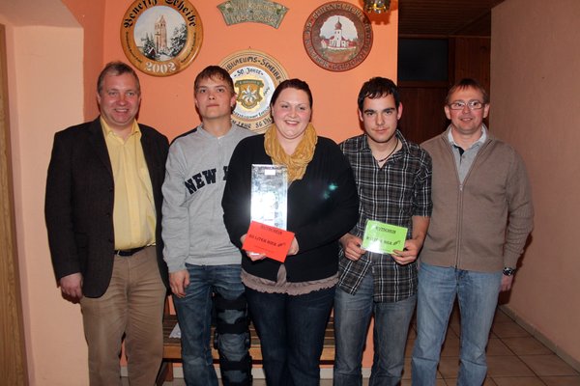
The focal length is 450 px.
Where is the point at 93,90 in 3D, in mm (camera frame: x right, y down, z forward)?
(-1249, -654, 2863)

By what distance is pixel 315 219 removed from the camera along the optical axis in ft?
6.89

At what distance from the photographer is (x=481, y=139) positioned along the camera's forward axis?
247cm

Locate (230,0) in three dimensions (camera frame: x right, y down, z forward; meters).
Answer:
(-0.40, -1.29, 3.01)

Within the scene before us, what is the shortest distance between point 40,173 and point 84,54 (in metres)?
0.77

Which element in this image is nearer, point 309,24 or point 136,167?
point 136,167

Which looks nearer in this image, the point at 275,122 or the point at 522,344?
the point at 275,122

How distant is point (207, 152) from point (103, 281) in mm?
845

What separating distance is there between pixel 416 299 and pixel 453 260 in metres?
0.30

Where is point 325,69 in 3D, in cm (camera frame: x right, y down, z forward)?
(24, -83, 305)

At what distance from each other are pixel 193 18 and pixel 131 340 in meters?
2.05

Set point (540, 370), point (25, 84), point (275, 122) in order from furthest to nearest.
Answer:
point (540, 370) > point (25, 84) > point (275, 122)

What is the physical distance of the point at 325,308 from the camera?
2.16 metres

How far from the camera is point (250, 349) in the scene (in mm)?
2779

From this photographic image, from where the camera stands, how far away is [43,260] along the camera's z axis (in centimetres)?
279

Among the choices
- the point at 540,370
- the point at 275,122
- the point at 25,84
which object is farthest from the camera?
the point at 540,370

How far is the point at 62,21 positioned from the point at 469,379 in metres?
3.10

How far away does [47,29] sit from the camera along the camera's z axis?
2.67 metres

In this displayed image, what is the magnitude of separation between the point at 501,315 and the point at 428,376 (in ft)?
8.20

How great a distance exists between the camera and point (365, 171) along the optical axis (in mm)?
2270

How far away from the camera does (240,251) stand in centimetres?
231

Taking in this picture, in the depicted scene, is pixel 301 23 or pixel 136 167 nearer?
pixel 136 167

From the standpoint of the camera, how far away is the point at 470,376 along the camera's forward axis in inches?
98.3
